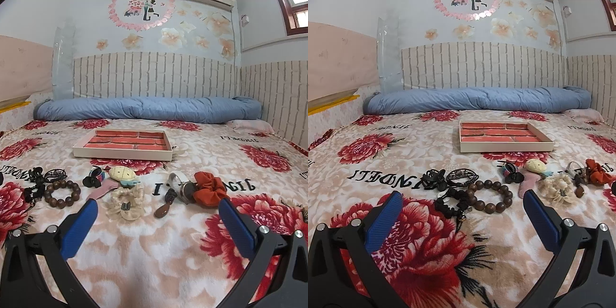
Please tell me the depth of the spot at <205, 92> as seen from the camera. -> From where the picture was taken, the spot at <205, 92> is about 135.9 cm away.
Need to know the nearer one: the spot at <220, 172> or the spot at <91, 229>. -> Measured from the camera, the closer of the spot at <220, 172> and the spot at <91, 229> is the spot at <91, 229>.
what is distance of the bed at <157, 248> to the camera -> The range from the camera to the bed at <157, 248> is 17.6 cm.
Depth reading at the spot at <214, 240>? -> Relative to the camera, the spot at <214, 240> sits at a depth of 18.2 cm.
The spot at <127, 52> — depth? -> The depth of the spot at <127, 52> is 118.2 cm.
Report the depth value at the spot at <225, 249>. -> The camera is separated from the spot at <225, 249> by 16.1 cm.
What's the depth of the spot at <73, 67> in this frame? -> The z-distance from the camera to the spot at <73, 67> is 119.2 cm.
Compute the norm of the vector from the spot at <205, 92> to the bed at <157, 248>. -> In the real scene, the spot at <205, 92> and the bed at <157, 248> are separated by 151.1 cm, point to point.
